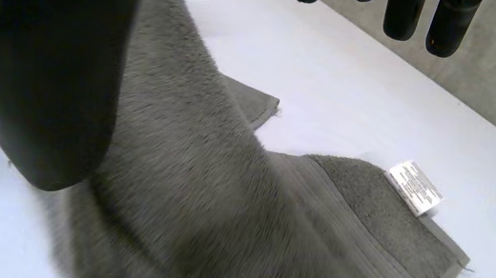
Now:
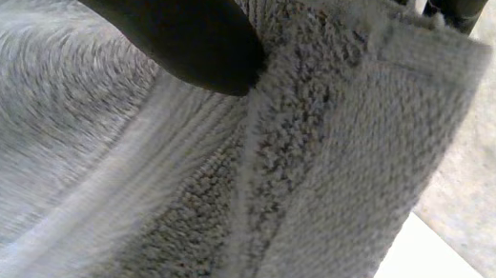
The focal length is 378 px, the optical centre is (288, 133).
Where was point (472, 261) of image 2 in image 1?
out of view
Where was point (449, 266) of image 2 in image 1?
out of view
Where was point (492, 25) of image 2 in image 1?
out of view
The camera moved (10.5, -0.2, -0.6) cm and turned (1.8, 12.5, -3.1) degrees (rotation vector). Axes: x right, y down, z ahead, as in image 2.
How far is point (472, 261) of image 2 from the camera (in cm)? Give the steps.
Same point in image 1: out of view, so can't triangulate
Depth ~ 59.9 cm
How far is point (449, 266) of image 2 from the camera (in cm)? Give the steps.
Same point in image 1: out of view, so can't triangulate
Depth ~ 57.4 cm
